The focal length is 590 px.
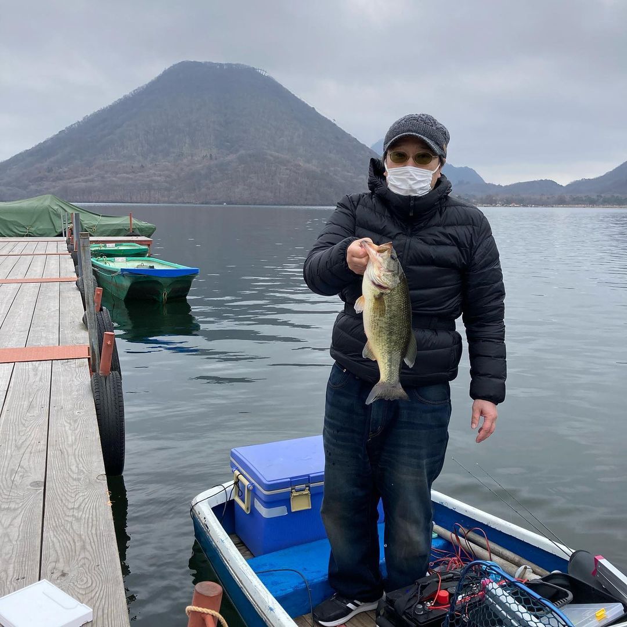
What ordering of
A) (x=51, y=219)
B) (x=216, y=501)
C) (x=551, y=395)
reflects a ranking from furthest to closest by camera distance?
1. (x=51, y=219)
2. (x=551, y=395)
3. (x=216, y=501)

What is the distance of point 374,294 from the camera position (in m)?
3.07

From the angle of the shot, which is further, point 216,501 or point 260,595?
point 216,501

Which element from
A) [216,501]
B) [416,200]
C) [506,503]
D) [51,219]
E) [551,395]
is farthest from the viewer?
[51,219]

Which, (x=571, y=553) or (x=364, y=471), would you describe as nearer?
(x=364, y=471)

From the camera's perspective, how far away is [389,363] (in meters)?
3.22

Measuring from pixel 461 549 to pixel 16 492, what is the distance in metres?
3.63

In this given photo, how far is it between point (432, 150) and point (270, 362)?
34.4ft

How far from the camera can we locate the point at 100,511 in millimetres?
4082

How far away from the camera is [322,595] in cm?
450

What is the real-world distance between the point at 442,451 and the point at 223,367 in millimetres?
9915

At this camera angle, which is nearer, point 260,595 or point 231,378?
point 260,595

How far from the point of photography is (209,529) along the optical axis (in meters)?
4.92

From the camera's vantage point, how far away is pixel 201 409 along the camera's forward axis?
10.5m

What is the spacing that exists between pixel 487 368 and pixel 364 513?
1.21 metres

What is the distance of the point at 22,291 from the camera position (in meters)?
12.3

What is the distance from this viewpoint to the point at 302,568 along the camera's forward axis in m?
4.58

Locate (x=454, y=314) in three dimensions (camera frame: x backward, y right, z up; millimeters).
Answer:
(-3551, 849, -9)

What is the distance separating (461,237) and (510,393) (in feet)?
28.7

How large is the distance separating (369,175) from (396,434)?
154cm

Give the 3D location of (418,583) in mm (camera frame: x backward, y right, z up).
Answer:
(-3543, 631, -1619)

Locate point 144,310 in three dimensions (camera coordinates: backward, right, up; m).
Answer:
(-19.39, -5.53, 0.10)

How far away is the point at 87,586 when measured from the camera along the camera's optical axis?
10.8ft
